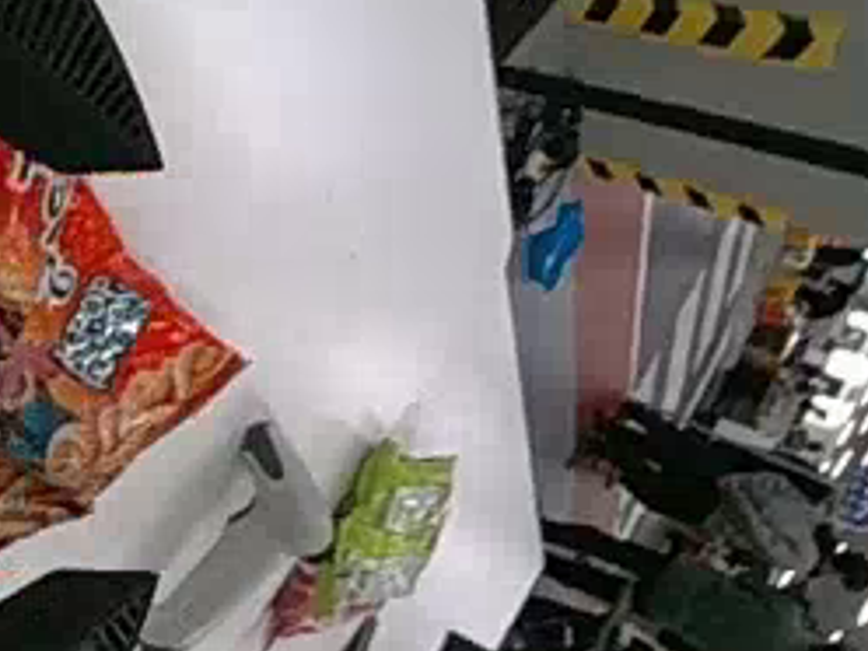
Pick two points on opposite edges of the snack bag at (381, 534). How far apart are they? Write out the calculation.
Physical size ≈ 18.4 cm
Opposite edges: (320, 629), (430, 459)
Size in pixels = √((430 - 320)² + (629 - 459)²) = 202 px
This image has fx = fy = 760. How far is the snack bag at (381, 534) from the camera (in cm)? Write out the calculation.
Distance = focal length · physical size / size in pixels = 760 · 18.4 / 202 = 69.2 cm
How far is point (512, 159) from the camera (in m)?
2.437
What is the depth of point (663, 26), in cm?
225.1
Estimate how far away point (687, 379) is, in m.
7.620
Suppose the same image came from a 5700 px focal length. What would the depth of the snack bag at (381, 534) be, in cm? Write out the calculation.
Distance = focal length · physical size / size in pixels = 5700 · 18.4 / 202 = 519.2 cm
